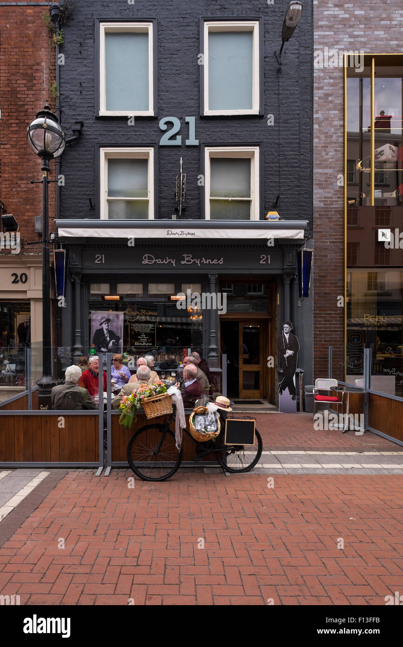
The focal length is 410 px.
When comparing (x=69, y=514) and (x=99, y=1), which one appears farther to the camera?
(x=99, y=1)

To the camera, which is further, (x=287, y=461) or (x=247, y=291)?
(x=247, y=291)

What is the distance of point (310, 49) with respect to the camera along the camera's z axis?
11406mm

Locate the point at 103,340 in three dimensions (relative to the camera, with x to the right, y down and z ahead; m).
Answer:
(-2.67, 0.46, 11.29)

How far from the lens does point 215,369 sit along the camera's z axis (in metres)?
9.98

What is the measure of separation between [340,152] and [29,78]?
8780mm

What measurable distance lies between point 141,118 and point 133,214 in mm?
2562

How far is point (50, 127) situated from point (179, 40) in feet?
21.4

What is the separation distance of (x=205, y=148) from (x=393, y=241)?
19.0 ft

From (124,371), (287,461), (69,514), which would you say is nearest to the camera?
(69,514)

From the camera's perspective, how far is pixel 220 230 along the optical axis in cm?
1031

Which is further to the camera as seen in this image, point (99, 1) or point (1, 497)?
point (99, 1)

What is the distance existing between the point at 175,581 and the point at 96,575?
68cm

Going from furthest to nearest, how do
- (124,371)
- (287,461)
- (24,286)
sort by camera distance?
(24,286) > (124,371) > (287,461)

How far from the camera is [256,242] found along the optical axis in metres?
10.8

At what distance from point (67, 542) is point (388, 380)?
6.88 metres

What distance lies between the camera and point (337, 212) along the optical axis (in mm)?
11508

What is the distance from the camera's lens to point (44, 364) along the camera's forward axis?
22.4ft

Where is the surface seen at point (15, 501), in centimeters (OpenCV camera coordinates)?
(-226, 216, 502)

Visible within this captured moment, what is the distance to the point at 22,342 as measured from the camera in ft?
37.3

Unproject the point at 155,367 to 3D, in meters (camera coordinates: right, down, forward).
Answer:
(-0.91, 0.88, 8.24)

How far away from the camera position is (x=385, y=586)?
11.0 ft

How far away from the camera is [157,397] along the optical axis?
564cm
